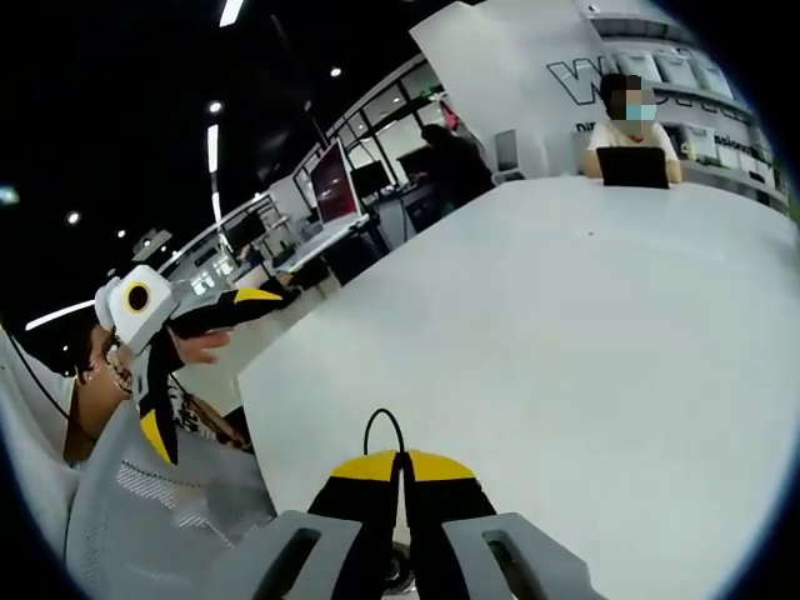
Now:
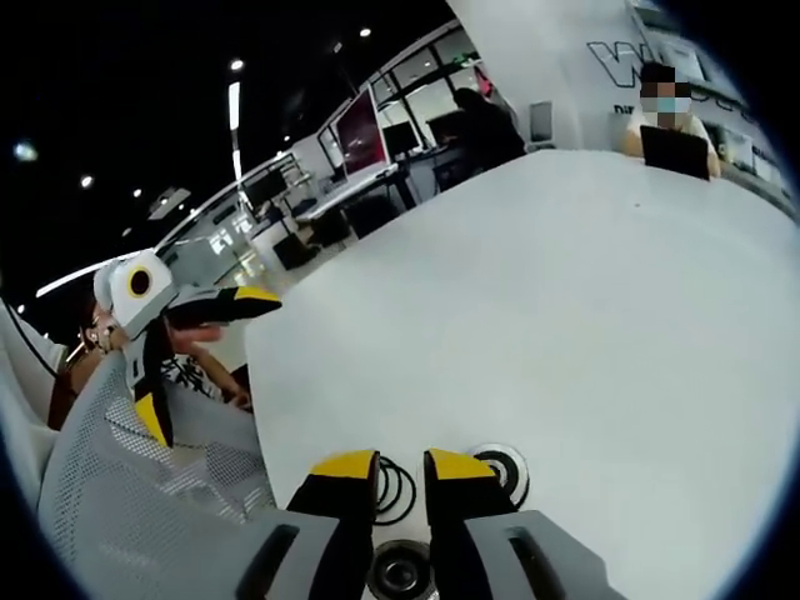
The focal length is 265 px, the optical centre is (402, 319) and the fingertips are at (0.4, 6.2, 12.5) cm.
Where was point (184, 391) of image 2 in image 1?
[181, 432]
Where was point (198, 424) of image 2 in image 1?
[197, 461]
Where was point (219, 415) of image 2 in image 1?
[218, 453]
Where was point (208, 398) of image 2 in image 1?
[204, 439]
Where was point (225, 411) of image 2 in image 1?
[223, 450]
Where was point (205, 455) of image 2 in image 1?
[205, 495]
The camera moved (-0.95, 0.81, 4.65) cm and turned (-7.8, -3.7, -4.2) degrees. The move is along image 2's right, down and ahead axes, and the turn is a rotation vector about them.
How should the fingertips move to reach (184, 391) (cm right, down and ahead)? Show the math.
In image 1: (181, 432)
Lens distortion: too large to triangulate
Estimated depth ≈ 20.5 cm
Right of the camera ≈ -23.5 cm
Down from the camera ≈ 7.8 cm
From the fingertips = (right, down, depth) - fingertips = (-23.5, 7.8, 20.5) - (0.4, 6.2, 12.5) = (-23.9, 1.6, 8.0) cm
Between the fingers? no
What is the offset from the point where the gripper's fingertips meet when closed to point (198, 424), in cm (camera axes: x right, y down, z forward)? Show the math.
In image 1: (197, 461)
Lens distortion: too large to triangulate
Estimated depth ≈ 19.1 cm
Right of the camera ≈ -20.5 cm
Down from the camera ≈ 10.5 cm
From the fingertips = (right, down, depth) - fingertips = (-20.5, 10.5, 19.1) - (0.4, 6.2, 12.5) = (-20.9, 4.3, 6.6) cm
Between the fingers? no
